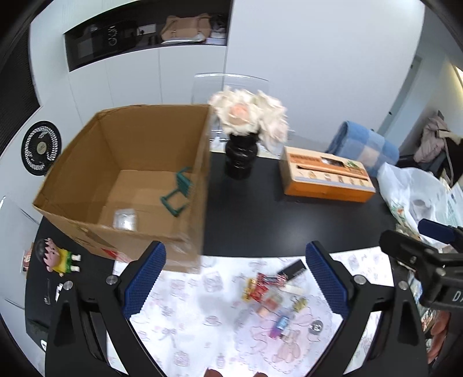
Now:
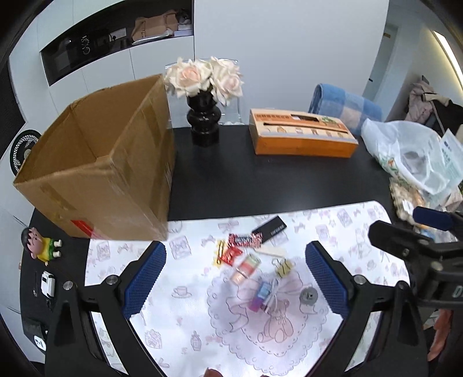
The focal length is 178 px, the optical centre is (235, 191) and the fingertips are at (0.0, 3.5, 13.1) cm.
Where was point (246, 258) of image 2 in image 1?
[271, 295]
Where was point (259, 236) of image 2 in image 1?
[284, 277]
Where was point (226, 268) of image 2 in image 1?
[254, 303]
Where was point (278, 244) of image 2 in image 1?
[297, 283]
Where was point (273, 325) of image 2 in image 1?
[285, 349]
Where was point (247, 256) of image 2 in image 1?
[272, 294]
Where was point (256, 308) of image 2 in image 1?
[275, 336]
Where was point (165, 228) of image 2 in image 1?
[198, 262]
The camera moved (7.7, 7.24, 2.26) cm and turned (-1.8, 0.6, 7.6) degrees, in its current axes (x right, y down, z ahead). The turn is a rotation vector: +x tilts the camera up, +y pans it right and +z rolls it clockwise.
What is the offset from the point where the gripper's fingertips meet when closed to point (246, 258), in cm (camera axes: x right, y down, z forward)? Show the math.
In image 1: (271, 295)
Lens distortion: too large to triangulate
Estimated depth ≈ 29.0 cm
Right of the camera ≈ 1.8 cm
Down from the camera ≈ 11.4 cm
Offset = (right, down, depth) - fingertips = (1.8, 11.4, 29.0) - (0.0, 3.5, 13.1) = (1.8, 7.9, 15.9) cm
Between the fingers? no
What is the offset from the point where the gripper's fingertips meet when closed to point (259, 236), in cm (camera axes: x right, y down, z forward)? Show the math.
In image 1: (284, 277)
Lens distortion: too large to triangulate
Estimated depth ≈ 31.7 cm
Right of the camera ≈ 4.4 cm
Down from the camera ≈ 8.1 cm
Offset = (right, down, depth) - fingertips = (4.4, 8.1, 31.7) - (0.0, 3.5, 13.1) = (4.4, 4.6, 18.6) cm
Between the fingers? no
